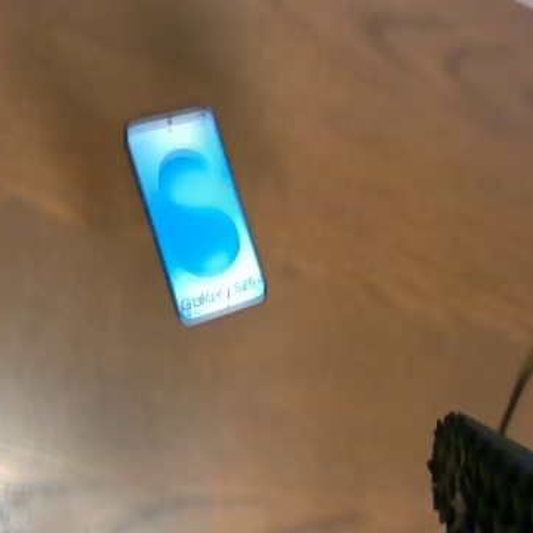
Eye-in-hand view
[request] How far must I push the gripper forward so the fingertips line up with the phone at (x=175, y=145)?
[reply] 310 millimeters
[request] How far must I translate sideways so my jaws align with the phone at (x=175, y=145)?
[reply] 22 millimeters left
